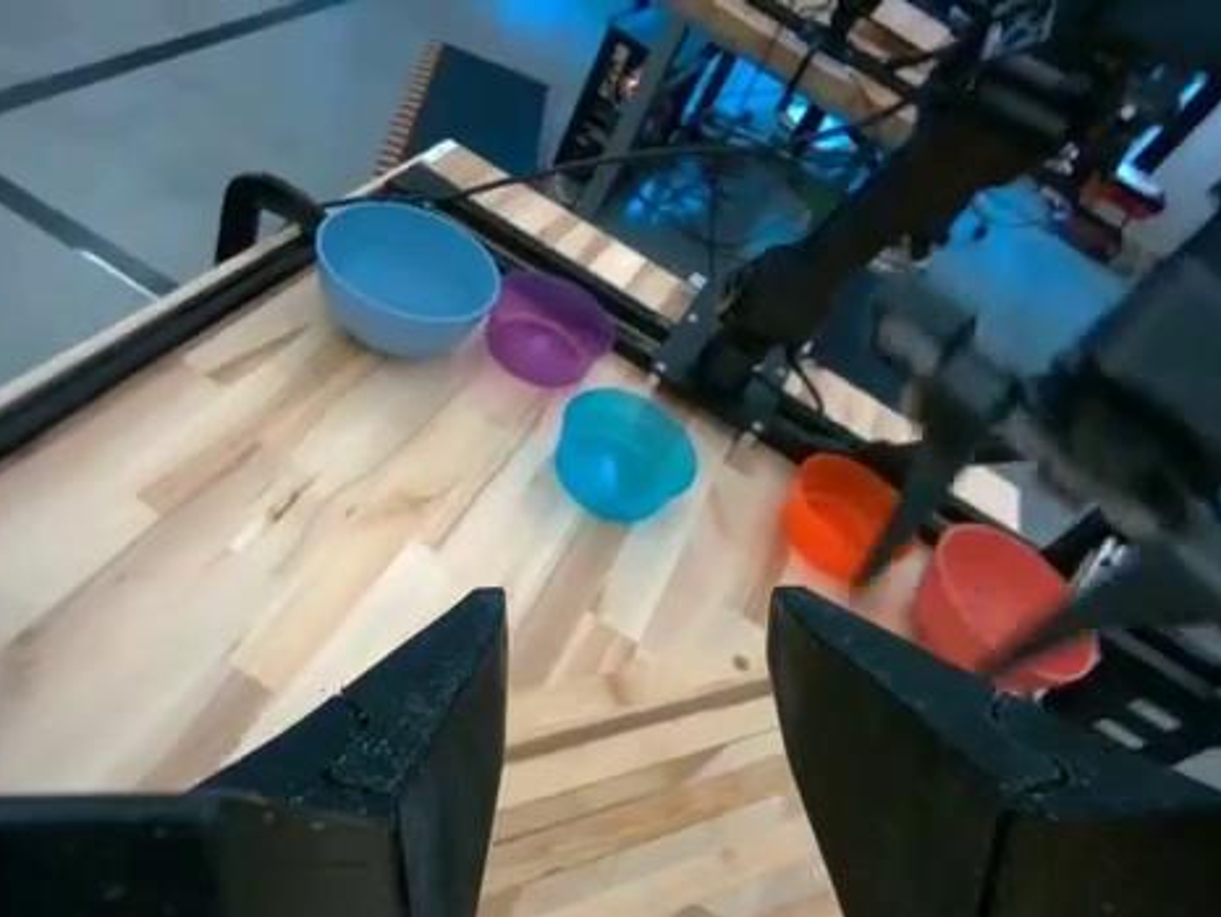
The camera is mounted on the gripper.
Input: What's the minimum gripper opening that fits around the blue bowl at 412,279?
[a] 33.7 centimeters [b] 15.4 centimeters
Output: [b]
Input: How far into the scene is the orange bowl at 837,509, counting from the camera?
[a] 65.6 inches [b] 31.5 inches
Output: [b]
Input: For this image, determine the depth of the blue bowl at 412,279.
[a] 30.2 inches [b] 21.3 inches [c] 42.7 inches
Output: [a]
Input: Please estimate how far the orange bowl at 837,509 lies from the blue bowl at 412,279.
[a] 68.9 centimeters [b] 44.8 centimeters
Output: [b]
